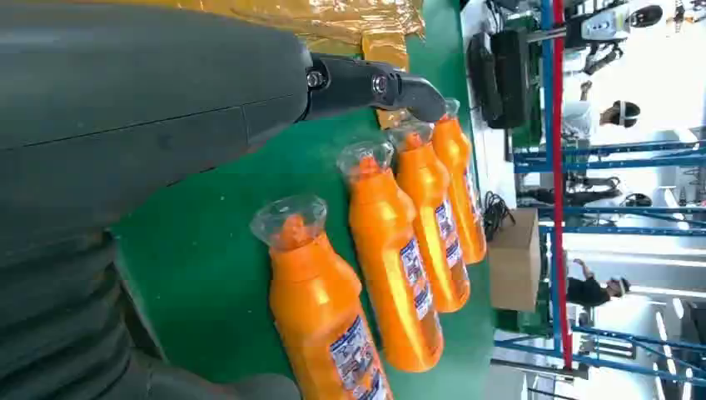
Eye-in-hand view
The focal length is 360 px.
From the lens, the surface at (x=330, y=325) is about 27.4 centimeters away.
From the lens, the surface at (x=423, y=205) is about 45.0 centimeters away.
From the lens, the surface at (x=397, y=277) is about 38.9 centimeters away.
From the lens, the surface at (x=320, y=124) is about 36.3 centimeters away.
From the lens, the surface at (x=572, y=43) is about 295.2 centimeters away.
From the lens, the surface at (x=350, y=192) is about 40.7 centimeters away.
